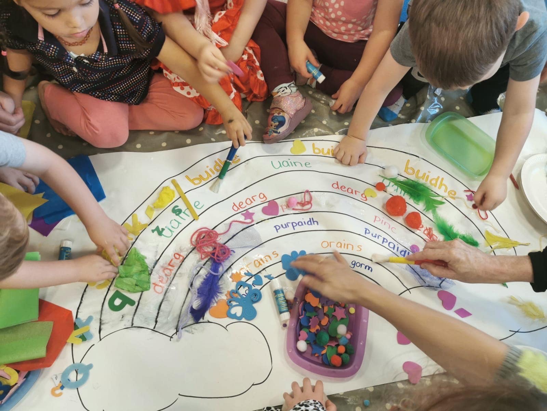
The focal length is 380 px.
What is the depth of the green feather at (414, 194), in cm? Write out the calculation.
Edge pixels: (385, 177), (432, 211)
Real size ≈ 13.0 cm
Size in the image = √((432 - 385)² + (211 - 177)²) = 58 px
Depth = focal length × real size / size in the image = 380 × 13.0 / 58 = 85.2 cm
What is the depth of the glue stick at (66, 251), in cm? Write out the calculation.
Edge pixels: (66, 239), (64, 260)
Real size ≈ 4.1 cm
Size in the image = √((66 - 64)² + (260 - 239)²) = 21 px
Depth = focal length × real size / size in the image = 380 × 4.1 / 21 = 74.2 cm
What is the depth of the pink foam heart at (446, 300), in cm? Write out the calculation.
Edge pixels: (446, 290), (446, 309)
Real size ≈ 3.9 cm
Size in the image = 309 - 290 = 19 px
Depth = focal length × real size / size in the image = 380 × 3.9 / 19 = 78.0 cm
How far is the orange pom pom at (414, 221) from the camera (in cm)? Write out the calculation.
Edge pixels: (413, 211), (413, 229)
Real size ≈ 3.8 cm
Size in the image = 229 - 211 = 18 px
Depth = focal length × real size / size in the image = 380 × 3.8 / 18 = 80.2 cm
